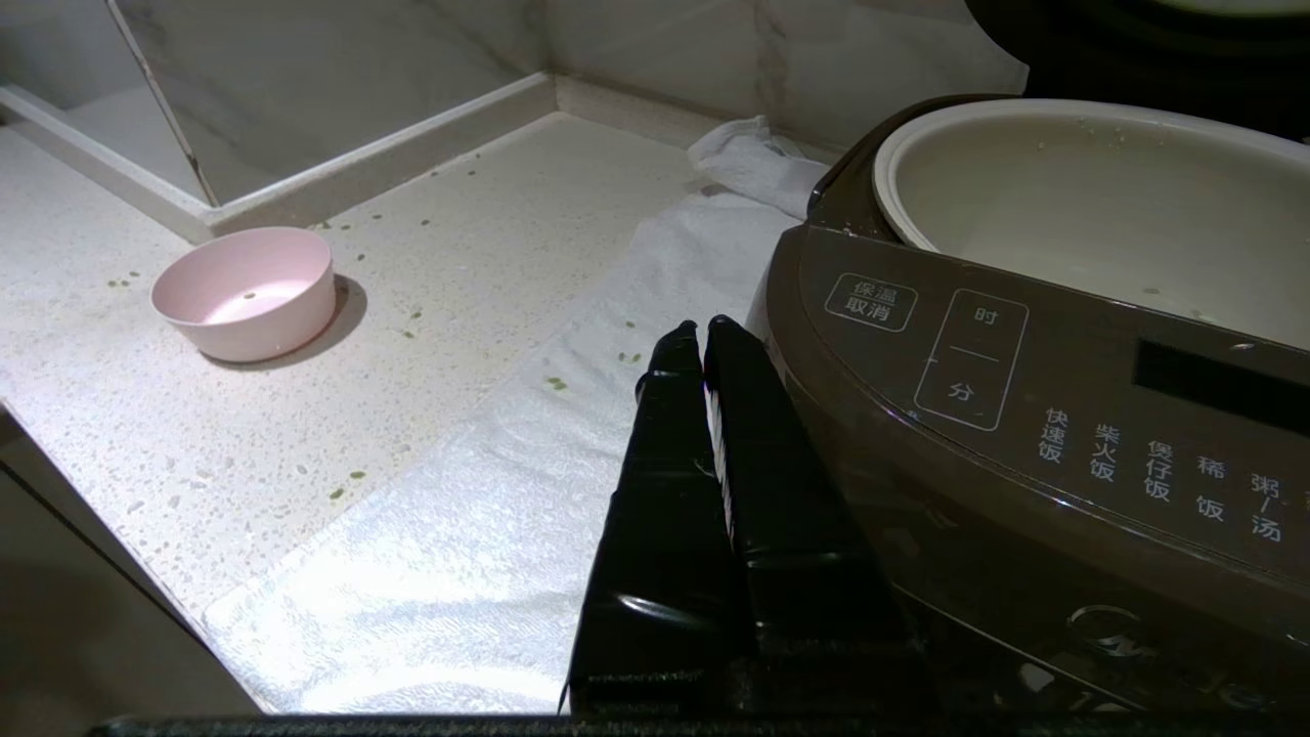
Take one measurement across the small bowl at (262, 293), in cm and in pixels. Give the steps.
True size ≈ 12.4 cm
Edges: (158, 311), (333, 281)
Size in pixels = √((333 - 158)² + (311 - 281)²) = 178 px
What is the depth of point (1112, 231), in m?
0.368
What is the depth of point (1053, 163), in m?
0.365
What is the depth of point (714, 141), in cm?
60.2
